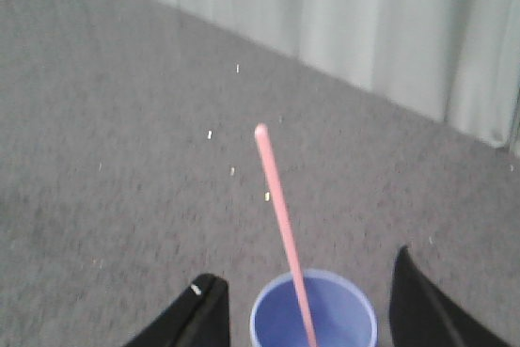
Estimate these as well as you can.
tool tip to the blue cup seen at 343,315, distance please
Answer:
around 21.3 centimeters
